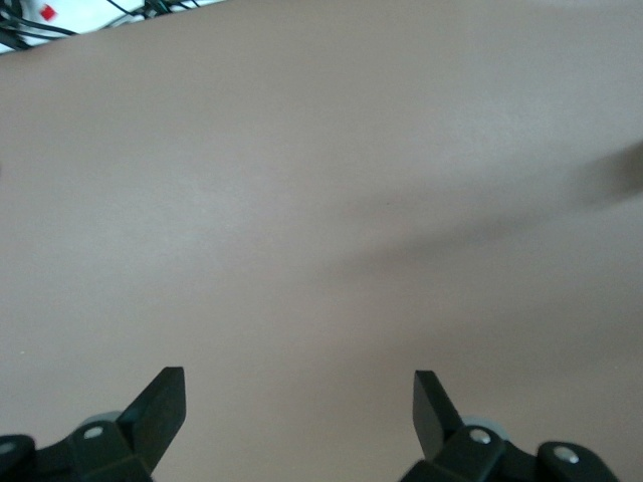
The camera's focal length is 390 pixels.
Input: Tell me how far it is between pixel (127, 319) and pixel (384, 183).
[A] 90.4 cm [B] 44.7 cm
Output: [B] 44.7 cm
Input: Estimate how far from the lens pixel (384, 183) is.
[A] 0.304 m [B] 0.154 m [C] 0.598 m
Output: [C] 0.598 m
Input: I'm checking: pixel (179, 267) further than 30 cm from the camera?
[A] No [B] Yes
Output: [B] Yes
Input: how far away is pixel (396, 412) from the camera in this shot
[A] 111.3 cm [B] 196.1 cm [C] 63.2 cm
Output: [C] 63.2 cm
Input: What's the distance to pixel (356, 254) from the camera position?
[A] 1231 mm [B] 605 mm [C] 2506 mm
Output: [B] 605 mm
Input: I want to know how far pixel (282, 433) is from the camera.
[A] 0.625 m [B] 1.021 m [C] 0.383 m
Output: [A] 0.625 m
